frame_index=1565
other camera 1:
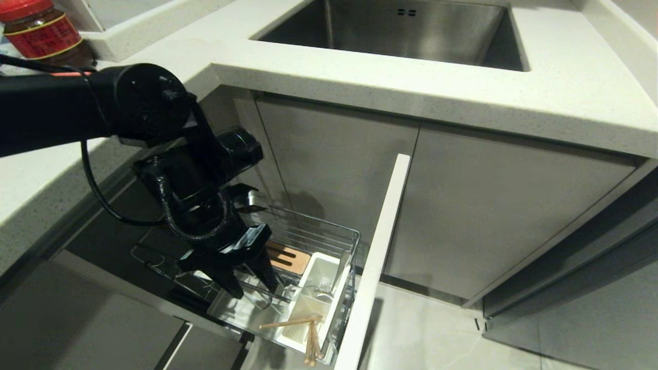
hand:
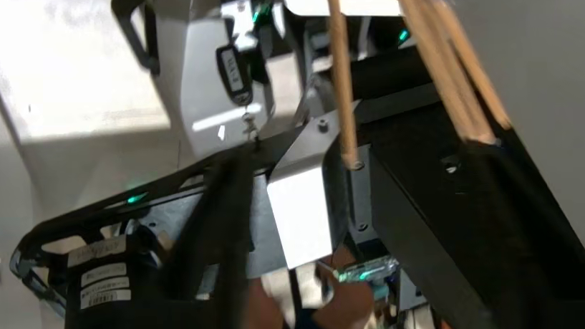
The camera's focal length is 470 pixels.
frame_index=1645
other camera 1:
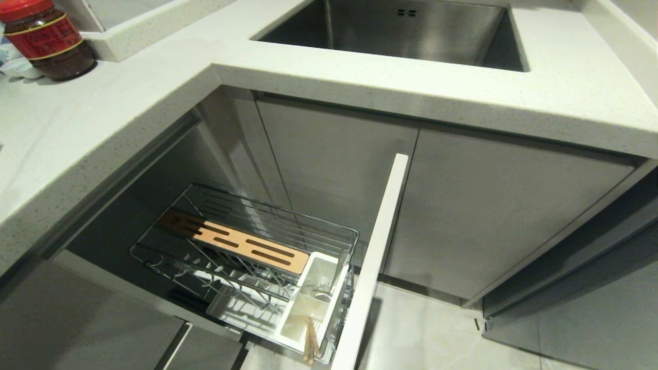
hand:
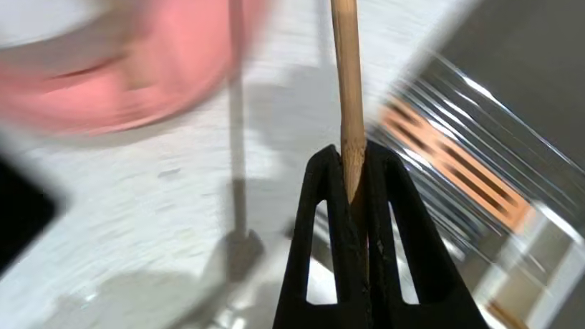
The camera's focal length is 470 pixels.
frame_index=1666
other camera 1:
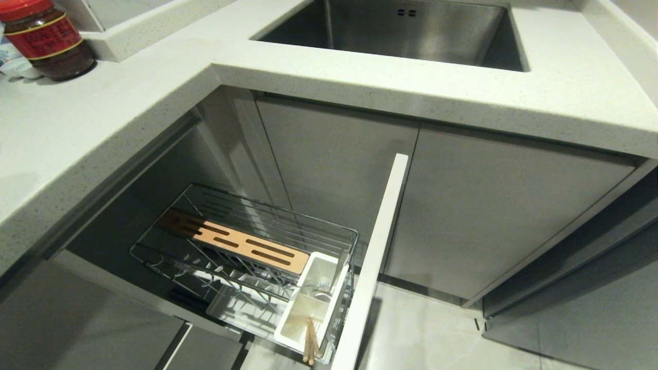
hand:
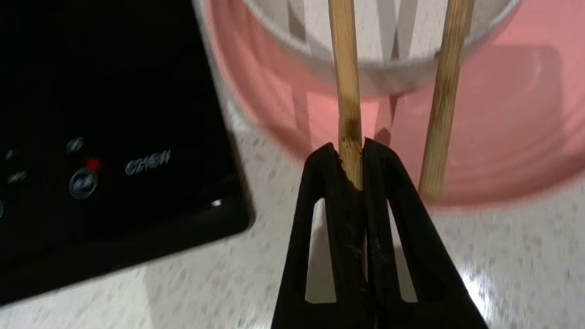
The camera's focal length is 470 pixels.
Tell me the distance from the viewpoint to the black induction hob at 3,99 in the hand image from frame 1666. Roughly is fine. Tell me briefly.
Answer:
238 mm or so.
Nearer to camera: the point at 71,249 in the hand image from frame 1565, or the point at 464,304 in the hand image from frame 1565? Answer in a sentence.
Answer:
The point at 464,304 in the hand image from frame 1565 is closest.
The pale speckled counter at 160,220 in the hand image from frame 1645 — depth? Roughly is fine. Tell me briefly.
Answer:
Maybe 268 mm.
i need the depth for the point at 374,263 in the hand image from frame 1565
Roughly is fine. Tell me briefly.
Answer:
Roughly 530 mm.
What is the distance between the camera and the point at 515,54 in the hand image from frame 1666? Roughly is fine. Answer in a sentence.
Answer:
It's roughly 210 mm from the lens.
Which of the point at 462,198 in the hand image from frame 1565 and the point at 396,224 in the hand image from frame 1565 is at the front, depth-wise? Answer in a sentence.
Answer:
The point at 462,198 in the hand image from frame 1565 is closest.
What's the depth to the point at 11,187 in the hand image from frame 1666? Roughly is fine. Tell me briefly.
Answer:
Roughly 228 mm from the viewpoint.
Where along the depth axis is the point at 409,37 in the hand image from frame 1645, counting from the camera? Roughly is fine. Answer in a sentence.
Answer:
It's roughly 287 mm from the lens.
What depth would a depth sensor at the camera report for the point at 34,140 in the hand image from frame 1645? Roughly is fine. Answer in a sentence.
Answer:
It's about 275 mm away.
